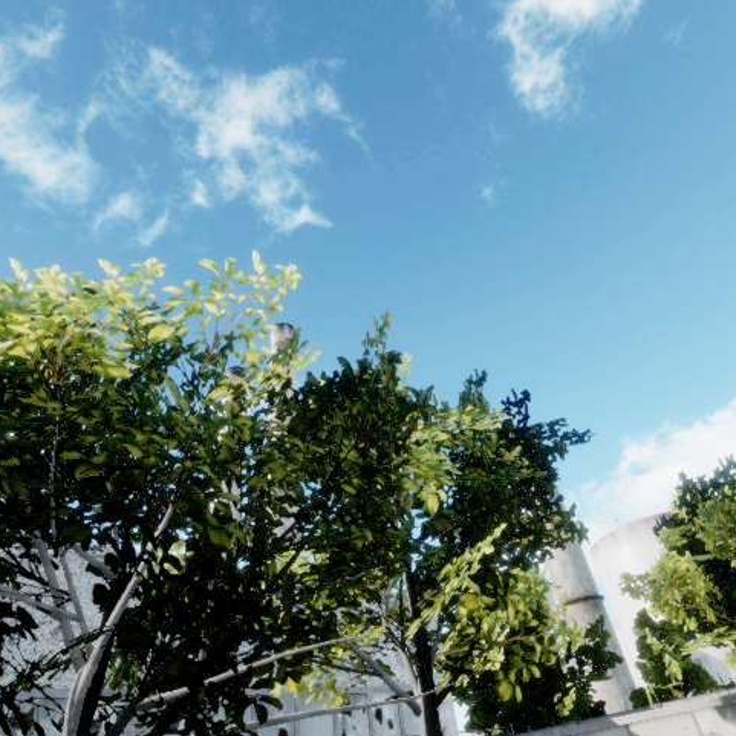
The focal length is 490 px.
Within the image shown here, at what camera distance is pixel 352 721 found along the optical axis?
19.2 m

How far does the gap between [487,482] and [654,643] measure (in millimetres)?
21174

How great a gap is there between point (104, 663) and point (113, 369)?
3.30 m

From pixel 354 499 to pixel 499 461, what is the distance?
6.64 m

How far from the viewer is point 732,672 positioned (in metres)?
75.2

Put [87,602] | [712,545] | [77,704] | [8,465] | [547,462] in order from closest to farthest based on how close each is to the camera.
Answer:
[77,704] → [8,465] → [547,462] → [87,602] → [712,545]

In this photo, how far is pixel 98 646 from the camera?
4.55m

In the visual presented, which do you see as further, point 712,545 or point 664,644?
point 664,644

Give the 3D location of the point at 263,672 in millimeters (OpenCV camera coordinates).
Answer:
(-946, 2818, 4613)

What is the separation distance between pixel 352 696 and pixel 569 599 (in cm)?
5102

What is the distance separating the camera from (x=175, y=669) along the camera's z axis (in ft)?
19.8

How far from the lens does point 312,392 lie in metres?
5.41

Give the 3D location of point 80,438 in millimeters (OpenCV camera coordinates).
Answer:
(-2531, 636, 4444)

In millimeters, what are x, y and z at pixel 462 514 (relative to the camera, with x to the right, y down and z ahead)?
(1866, 2890, 9528)

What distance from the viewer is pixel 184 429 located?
13.6 ft

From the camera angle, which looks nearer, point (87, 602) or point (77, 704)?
point (77, 704)

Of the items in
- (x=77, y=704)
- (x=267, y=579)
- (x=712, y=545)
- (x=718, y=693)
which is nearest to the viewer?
(x=77, y=704)

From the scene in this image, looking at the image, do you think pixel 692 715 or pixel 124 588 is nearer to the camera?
pixel 124 588

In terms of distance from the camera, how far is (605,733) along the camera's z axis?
13091 millimetres

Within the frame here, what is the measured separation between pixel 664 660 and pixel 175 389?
1168 inches

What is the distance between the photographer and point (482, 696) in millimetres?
20277

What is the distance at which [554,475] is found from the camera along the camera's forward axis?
10.8 meters

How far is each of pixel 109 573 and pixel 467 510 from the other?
19.9 ft
